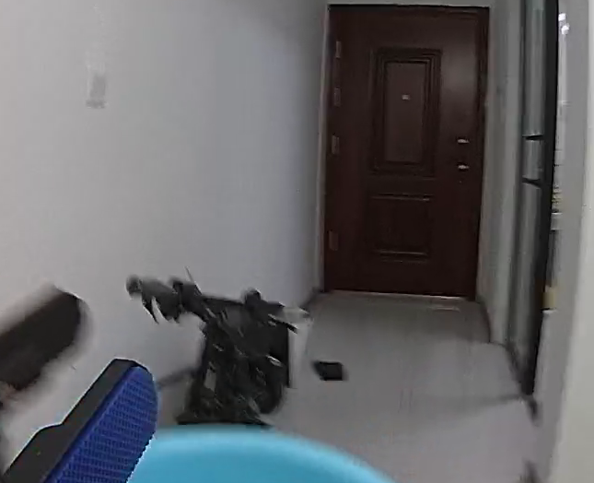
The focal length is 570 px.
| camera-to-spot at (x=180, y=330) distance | 2.00 m |
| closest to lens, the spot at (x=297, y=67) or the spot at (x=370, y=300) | The spot at (x=297, y=67) |
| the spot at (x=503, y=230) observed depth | 3.31 m |
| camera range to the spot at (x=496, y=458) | 1.97 m |
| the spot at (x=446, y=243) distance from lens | 4.14 m |
